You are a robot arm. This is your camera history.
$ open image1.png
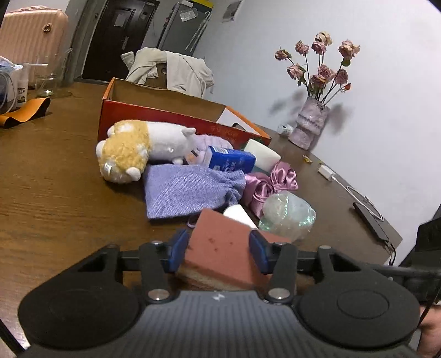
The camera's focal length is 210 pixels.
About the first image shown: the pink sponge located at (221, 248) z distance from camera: 148mm
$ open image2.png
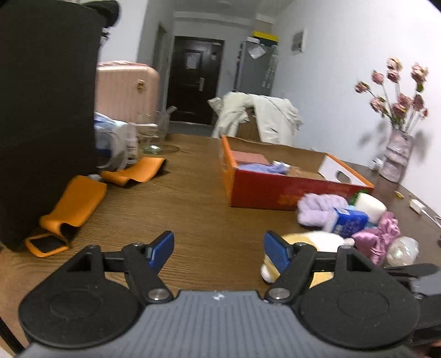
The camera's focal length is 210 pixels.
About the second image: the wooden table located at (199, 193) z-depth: 377mm
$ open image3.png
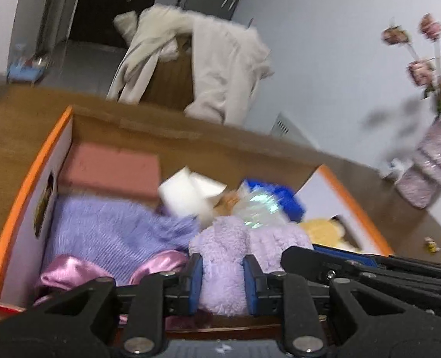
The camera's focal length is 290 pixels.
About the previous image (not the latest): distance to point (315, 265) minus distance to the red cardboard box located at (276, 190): -249mm
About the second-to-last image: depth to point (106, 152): 446mm
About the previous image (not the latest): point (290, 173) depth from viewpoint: 538mm
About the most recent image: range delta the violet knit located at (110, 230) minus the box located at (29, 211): 43mm
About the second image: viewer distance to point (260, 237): 287mm
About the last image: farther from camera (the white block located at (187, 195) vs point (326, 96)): point (326, 96)
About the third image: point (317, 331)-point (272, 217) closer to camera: point (317, 331)
